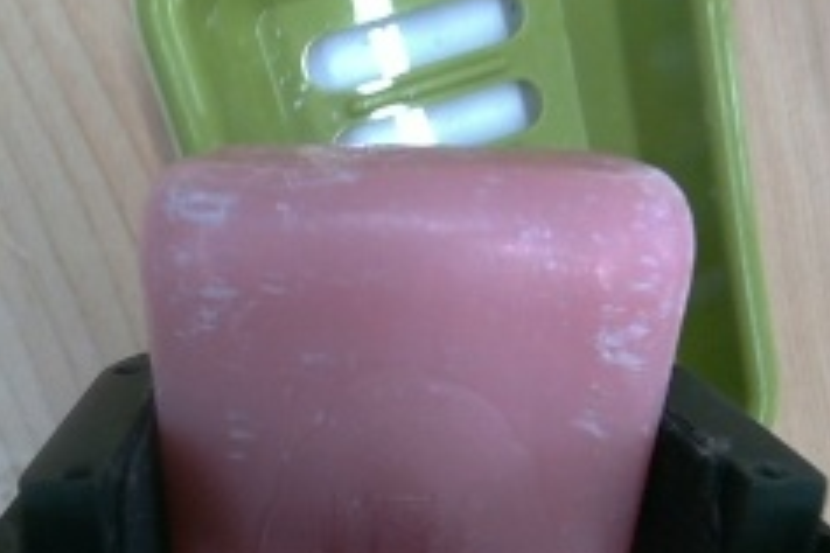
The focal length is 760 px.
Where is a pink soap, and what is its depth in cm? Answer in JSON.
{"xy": [415, 299], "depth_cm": 6.6}
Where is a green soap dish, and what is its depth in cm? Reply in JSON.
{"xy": [358, 54], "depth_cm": 14.0}
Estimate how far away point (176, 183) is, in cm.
6.6
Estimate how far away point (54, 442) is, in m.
0.07
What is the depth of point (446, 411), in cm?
7.0
